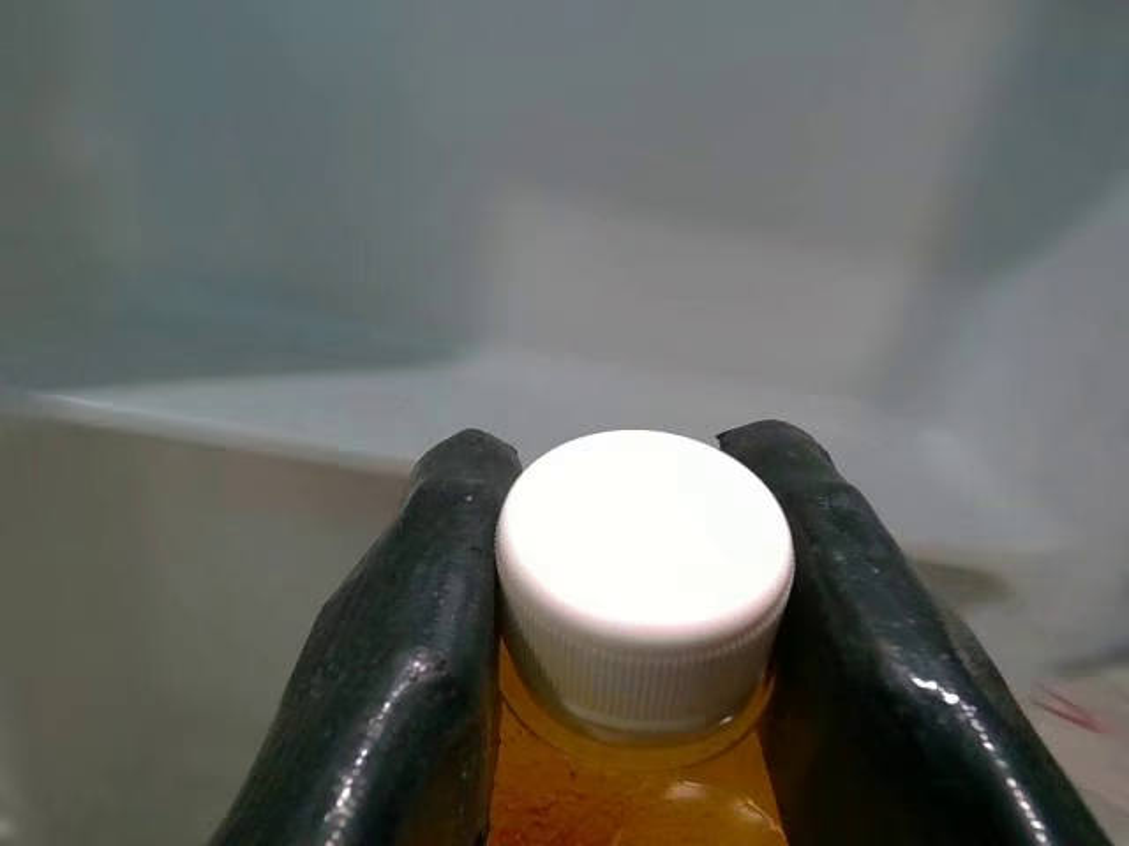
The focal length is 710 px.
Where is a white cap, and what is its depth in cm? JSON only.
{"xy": [644, 547], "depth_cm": 6.4}
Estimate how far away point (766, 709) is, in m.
0.070
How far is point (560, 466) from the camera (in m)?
0.073
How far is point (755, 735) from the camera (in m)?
0.072
